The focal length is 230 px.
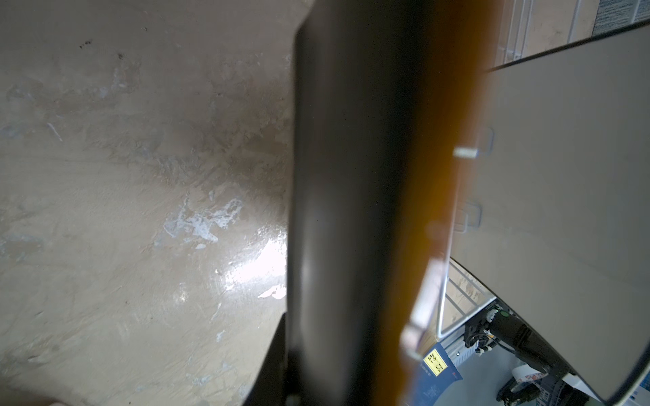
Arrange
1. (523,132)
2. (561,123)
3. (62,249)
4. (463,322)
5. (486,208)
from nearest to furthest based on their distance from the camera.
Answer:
(62,249), (561,123), (523,132), (486,208), (463,322)

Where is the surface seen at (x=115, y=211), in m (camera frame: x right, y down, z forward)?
(-0.152, 0.011, 0.176)

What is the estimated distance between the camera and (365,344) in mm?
83

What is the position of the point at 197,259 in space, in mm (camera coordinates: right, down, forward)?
(-107, 55, 212)

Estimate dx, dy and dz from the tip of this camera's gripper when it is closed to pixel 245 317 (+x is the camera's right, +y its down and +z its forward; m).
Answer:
(-0.072, 0.074, 0.156)

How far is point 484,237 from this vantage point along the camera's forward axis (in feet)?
0.862

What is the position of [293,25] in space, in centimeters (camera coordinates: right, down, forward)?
(-1.7, -14.6, 20.6)

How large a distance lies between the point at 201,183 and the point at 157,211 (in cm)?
4.0

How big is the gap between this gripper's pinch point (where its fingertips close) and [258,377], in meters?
0.035

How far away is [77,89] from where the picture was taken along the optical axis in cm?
15.2

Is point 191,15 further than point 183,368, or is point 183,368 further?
point 183,368

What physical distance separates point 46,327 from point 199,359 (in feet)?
0.405

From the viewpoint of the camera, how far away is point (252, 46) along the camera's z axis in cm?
19.5

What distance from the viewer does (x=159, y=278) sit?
0.201m

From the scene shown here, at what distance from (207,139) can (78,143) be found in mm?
82

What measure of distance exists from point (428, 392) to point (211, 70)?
2.075ft

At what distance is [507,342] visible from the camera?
51.2cm

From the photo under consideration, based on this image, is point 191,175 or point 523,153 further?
point 523,153

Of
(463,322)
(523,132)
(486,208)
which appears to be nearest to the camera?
(523,132)

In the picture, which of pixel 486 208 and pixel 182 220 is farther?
pixel 486 208

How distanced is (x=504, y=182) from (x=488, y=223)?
0.154 ft

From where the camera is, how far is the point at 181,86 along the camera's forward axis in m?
0.178

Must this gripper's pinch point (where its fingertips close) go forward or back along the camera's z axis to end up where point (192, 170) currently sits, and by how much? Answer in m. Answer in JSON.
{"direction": "forward", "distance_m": 0.100}

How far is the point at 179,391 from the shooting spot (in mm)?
233

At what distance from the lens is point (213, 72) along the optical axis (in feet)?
0.610

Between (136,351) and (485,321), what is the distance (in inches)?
27.02

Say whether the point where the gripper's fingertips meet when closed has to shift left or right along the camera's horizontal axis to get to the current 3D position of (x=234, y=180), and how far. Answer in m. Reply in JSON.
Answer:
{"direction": "left", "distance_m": 0.071}
